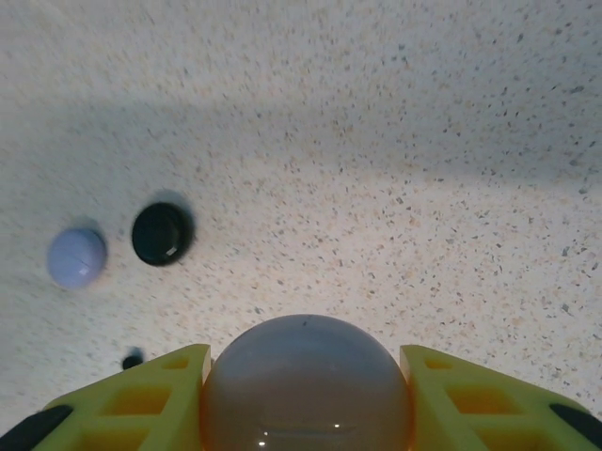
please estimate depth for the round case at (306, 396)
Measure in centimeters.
7.3 centimeters
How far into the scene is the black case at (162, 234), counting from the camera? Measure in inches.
10.6 inches
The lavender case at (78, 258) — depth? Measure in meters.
0.290 meters
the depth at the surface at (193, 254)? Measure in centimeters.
28.0 centimeters
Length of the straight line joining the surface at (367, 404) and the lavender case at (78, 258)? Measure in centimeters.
28.9 centimeters
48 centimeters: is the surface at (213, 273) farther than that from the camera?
No
